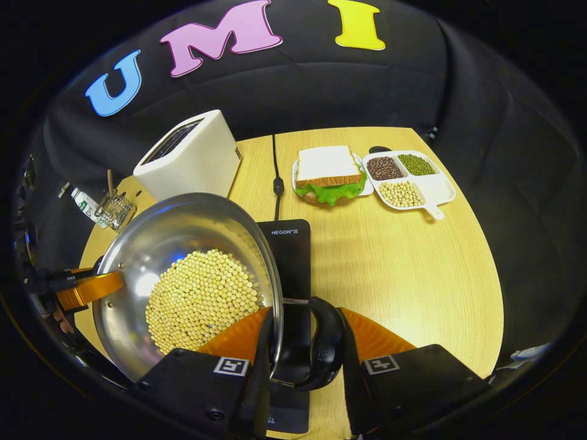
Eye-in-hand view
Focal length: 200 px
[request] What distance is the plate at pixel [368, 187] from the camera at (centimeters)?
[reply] 30.1
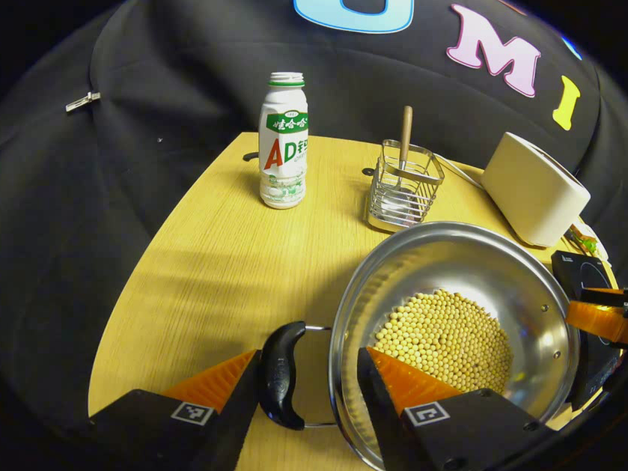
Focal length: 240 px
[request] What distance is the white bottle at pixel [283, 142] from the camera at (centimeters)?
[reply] 25.3
